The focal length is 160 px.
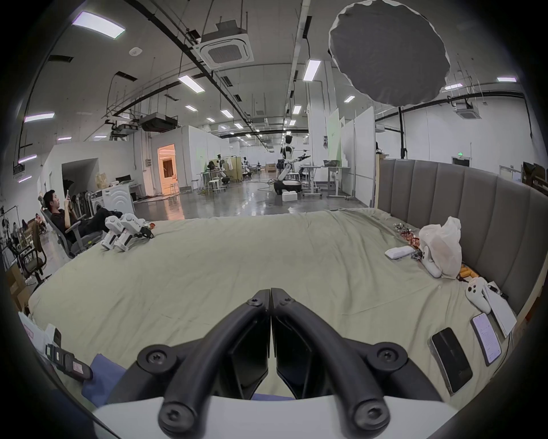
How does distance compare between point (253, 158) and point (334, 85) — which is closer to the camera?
point (334, 85)

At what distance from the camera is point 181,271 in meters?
0.471

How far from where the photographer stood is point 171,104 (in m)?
4.881

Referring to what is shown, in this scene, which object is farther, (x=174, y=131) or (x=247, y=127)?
(x=247, y=127)

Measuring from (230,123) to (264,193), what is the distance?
476.5cm

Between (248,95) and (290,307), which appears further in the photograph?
(248,95)

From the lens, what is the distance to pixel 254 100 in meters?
6.297

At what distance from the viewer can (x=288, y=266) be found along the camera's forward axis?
0.497m

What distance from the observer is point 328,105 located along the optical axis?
187.02 inches

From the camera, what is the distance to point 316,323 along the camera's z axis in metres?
0.062

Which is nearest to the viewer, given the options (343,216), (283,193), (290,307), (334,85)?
(290,307)

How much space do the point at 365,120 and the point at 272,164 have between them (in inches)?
196.25

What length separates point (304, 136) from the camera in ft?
21.435

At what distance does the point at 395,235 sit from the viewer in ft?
1.934

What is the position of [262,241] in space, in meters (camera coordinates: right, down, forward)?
(-0.047, 0.090, 0.669)

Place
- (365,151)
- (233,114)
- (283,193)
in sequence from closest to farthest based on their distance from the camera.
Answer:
(365,151), (283,193), (233,114)

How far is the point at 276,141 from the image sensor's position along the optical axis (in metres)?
6.719

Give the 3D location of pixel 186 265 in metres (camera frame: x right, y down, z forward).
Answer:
(-0.310, 0.161, 0.504)

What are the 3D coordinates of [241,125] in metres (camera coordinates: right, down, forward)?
(-1.542, -4.458, 6.705)

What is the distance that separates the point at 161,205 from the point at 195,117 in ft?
15.325

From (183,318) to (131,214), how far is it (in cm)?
70.2

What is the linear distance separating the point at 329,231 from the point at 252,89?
764.0 centimetres

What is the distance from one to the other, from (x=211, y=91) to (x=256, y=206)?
5569 millimetres
